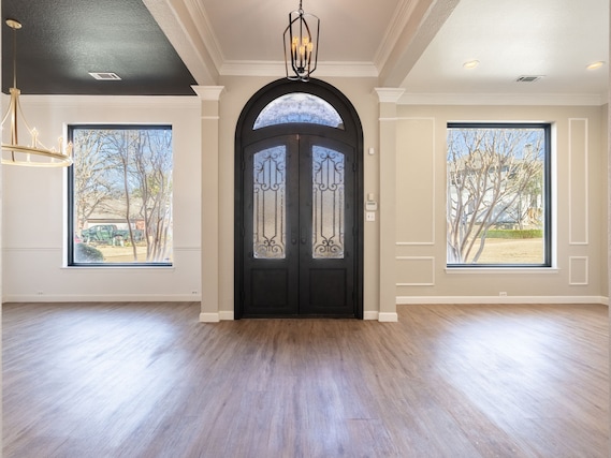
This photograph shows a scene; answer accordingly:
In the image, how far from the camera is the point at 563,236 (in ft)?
19.0

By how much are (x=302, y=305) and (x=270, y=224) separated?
3.79ft

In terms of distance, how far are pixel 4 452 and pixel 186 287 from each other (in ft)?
12.5

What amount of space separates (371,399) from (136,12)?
3890 mm

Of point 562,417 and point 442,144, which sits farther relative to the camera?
point 442,144

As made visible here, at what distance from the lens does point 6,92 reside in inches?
203

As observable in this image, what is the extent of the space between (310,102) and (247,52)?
40.5 inches

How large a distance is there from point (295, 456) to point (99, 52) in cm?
450

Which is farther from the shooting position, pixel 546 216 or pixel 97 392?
pixel 546 216

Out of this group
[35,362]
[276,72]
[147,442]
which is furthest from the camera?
[276,72]

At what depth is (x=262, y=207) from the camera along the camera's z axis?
185 inches

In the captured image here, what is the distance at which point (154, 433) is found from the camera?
206 centimetres

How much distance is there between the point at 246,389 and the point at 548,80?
18.8 ft

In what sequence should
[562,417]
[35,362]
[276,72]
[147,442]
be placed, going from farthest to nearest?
[276,72] > [35,362] > [562,417] > [147,442]

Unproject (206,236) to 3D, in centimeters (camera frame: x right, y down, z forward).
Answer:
(-128, 10, 453)

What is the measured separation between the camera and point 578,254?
581 centimetres

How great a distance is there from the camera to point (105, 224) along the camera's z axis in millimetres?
5708

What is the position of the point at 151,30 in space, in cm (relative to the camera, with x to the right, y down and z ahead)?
(-157, -203, 356)

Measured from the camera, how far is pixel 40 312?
4858 mm

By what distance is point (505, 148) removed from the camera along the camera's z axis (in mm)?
5872

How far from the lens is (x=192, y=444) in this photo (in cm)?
197

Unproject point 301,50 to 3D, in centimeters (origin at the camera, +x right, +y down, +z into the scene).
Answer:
(-3, -128, 255)

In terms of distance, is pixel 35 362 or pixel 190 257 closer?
pixel 35 362
